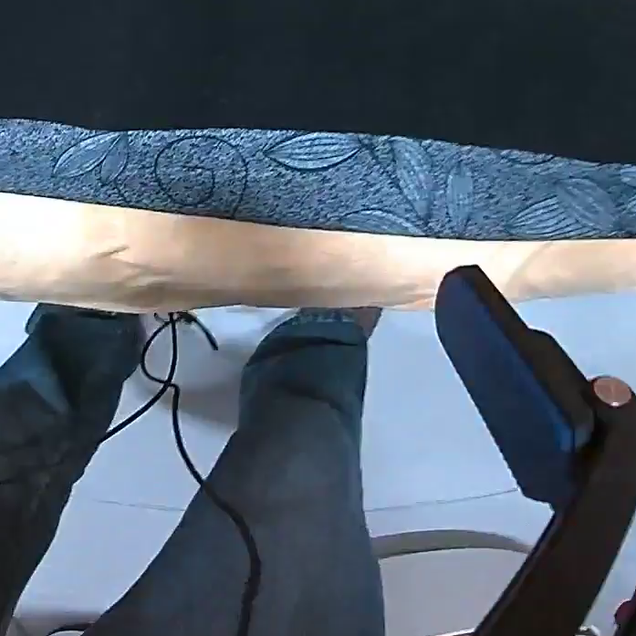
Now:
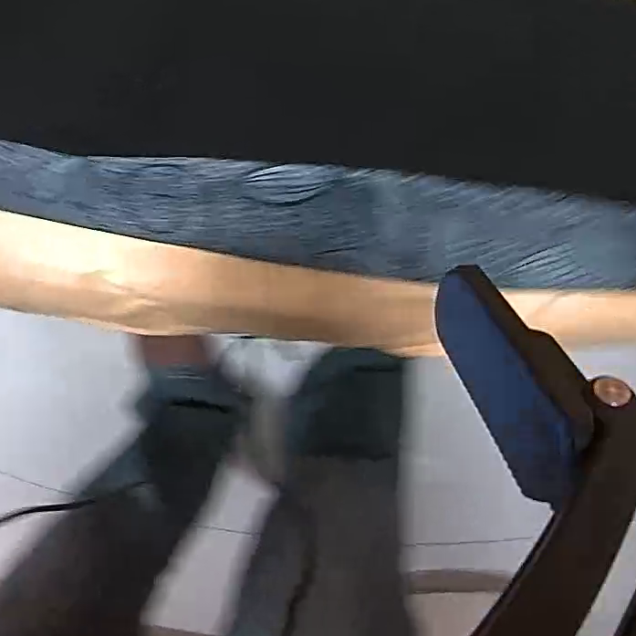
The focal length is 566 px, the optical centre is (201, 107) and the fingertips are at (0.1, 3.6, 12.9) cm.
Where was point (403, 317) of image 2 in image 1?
[417, 273]
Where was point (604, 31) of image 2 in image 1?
[584, 11]
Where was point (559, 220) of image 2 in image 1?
[550, 176]
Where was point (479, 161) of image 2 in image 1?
[480, 130]
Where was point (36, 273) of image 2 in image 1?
[51, 258]
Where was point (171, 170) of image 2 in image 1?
[204, 142]
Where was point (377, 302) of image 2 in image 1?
[394, 262]
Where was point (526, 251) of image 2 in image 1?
[523, 203]
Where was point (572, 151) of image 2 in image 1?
[558, 116]
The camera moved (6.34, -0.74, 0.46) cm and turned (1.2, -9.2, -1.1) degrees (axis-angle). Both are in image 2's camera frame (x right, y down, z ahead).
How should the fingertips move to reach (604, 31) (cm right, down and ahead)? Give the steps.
In image 1: (584, 11)
Lens distortion: too large to triangulate
Estimated depth: about 23.7 cm
Right of the camera: about 20.9 cm
Down from the camera: about -3.9 cm
Offset = (right, down, depth) - fingertips = (20.9, -3.9, 23.7) - (0.1, 3.6, 12.9) = (20.8, -7.5, 10.8) cm
Between the fingers? no
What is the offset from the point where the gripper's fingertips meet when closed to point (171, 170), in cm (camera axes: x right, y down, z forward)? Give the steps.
In image 1: (204, 142)
Lens distortion: small
Corrected for the turn = (204, 142) rotated by (-1.2, 9.2, 1.1) degrees = (295, 155)
Parallax in x = 295 - 171 = 124 px
Pixels from centre = 295 - 201 = 94 px
Depth = (focal length * move right - pixels from centre * move ahead) / parallax = (566 * 6.34 - 94 * 0.46) / 124 = (3588.44 - 43.24) / 124 = 3545.2 / 124 = 28.6 cm
Right of the camera = (x - centre x) * depth / focal length = (171 - 201) * 28.6 / 566 = -1.5 cm
Down from the camera = (y - centre y) * depth / focal length = (170 - 107) * 28.6 / 566 = 3.2 cm
Offset = (right, down, depth) - fingertips = (-1.5, 3.2, 28.6) - (0.1, 3.6, 12.9) = (-1.6, -0.4, 15.7) cm
Between the fingers? no
